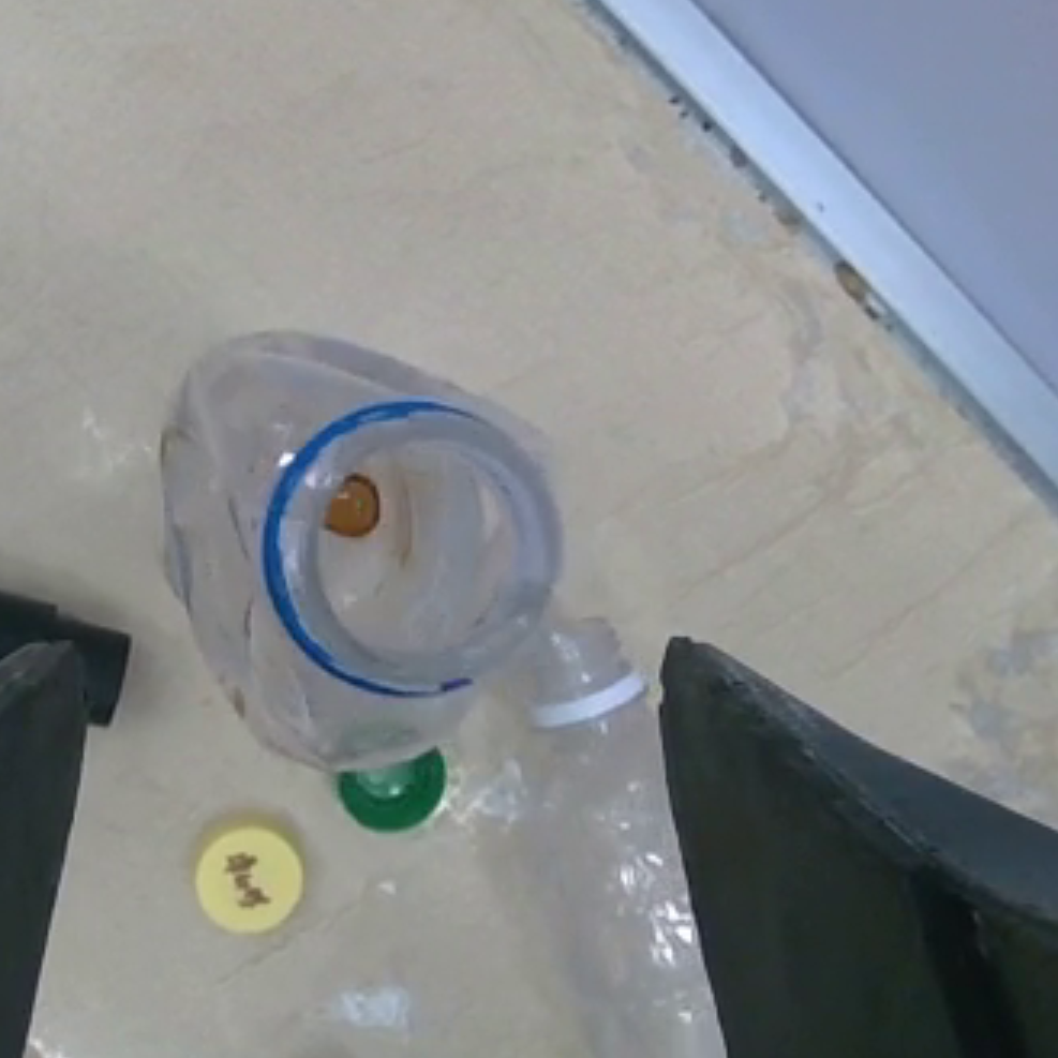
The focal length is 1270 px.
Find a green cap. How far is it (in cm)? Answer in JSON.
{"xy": [397, 795], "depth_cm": 34.8}
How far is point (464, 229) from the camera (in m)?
0.358
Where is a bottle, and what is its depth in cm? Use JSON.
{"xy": [590, 844], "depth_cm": 35.7}
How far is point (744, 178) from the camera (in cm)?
37.3
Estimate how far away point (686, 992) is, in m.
0.338
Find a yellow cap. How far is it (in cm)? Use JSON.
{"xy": [246, 876], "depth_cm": 33.9}
